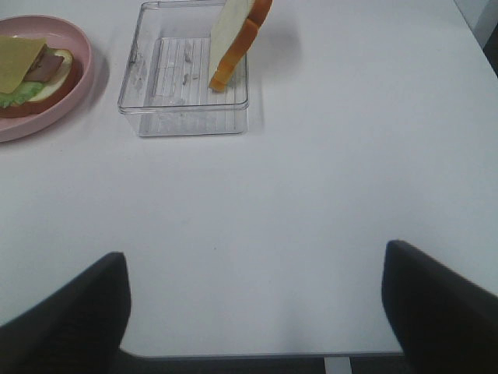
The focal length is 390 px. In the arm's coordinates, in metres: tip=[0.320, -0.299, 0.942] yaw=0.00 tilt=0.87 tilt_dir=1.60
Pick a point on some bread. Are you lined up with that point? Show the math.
Bread: pixel (59, 86)
Going straight down, the gripper lands at: (251, 344)
Gap right in the picture ≈ -0.216 m
Gap up in the picture ≈ 0.272 m
Picture right, in the arm's axes = (cos(yaw), sin(yaw)) = (cos(0.00), sin(0.00)) = (1.000, 0.000)
Picture up, in the arm's axes = (-sin(yaw), cos(yaw)) = (0.000, 1.000)
Move = gap right × picture right + gap up × picture up = -0.216 × (1.000, 0.000) + 0.272 × (0.000, 1.000) = (-0.216, 0.272) m
New position = tip + move = (0.320, -0.299) + (-0.216, 0.272) = (0.104, -0.027) m
Distance to move = √((-0.216)² + 0.272²) = 0.347 m
Lined up (within 0.02 m)? 0.347 ≥ 0.02, so no
